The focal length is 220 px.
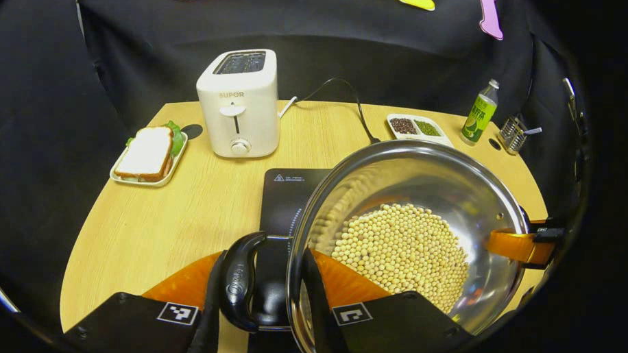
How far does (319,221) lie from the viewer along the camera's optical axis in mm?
170

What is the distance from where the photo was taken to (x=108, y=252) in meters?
0.19

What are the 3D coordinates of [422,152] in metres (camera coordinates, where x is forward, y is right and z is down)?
(0.204, 0.112, -0.025)

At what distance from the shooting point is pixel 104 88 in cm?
36.3

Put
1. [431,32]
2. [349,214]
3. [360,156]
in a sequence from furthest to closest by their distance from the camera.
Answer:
[431,32], [349,214], [360,156]

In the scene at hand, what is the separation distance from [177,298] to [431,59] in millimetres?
768

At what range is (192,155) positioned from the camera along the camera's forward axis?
354 millimetres

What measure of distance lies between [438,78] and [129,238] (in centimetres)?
88.6

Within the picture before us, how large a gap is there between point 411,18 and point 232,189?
664 millimetres

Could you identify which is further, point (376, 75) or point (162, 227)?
point (376, 75)

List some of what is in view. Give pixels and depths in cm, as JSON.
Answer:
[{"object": "handle", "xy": [240, 280], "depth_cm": 10.5}, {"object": "cooktop", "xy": [284, 195], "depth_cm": 27.2}, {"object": "pot", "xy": [407, 239], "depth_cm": 20.7}]

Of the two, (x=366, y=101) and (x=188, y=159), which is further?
(x=366, y=101)

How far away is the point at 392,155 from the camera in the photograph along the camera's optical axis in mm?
198

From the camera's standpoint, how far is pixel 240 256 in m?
0.12

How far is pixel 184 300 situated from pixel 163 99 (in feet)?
2.10

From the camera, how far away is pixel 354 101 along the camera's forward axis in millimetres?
593

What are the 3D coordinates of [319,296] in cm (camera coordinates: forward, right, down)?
(8.6, 0.5, 6.2)

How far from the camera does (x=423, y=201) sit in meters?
0.24
